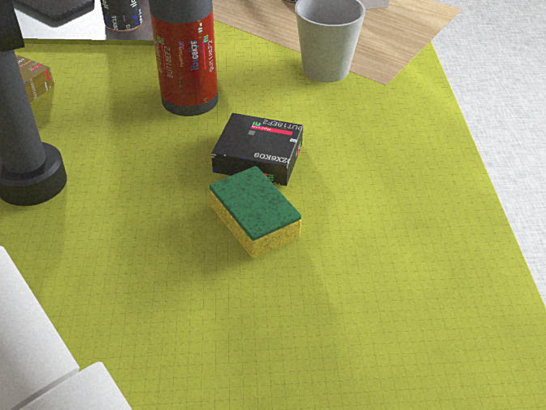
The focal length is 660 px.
So how far away from us is the cup at x=328, y=41 in this picture, in inches?
approx. 31.5 inches
From this vantage point, how far off is the box at x=257, y=147, in inches?
approx. 28.0 inches
Depth to the sponge at x=255, y=211, please. Answer in inches.
approx. 25.1 inches
checking depth order, the spot at pixel x=205, y=255 or the spot at pixel x=184, y=134 nearer the camera?
the spot at pixel x=205, y=255
Checking: how far is the spot at pixel x=29, y=213 from my camera right now, in inches?
approx. 26.7 inches
